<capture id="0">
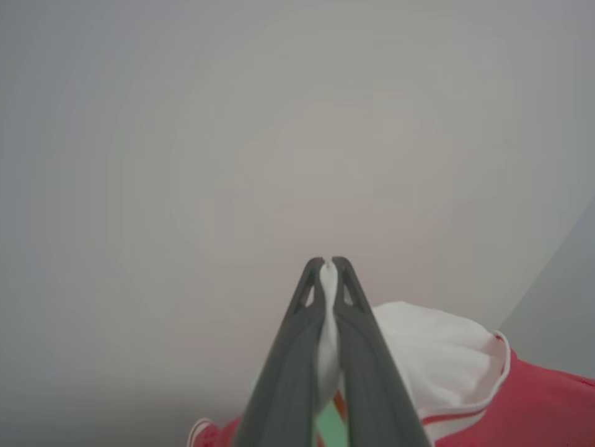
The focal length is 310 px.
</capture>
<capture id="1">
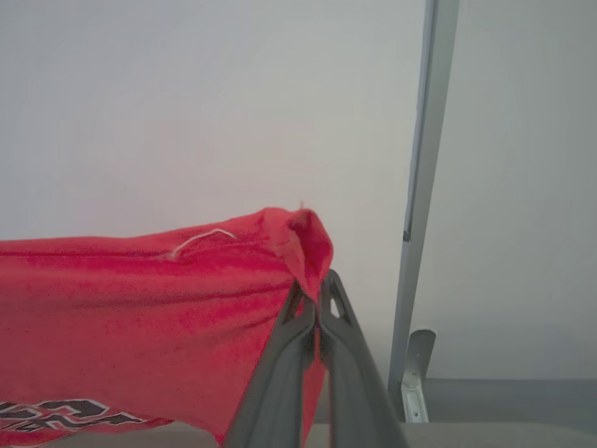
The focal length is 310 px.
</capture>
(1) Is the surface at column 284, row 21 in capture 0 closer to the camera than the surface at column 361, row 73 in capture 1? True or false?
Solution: True.
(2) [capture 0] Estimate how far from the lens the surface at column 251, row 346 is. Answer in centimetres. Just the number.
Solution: 36.8
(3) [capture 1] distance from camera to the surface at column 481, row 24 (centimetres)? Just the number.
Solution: 33.4
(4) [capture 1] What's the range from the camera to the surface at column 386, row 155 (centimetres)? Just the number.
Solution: 38.0
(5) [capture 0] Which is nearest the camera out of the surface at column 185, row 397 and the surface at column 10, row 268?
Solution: surface at column 10, row 268
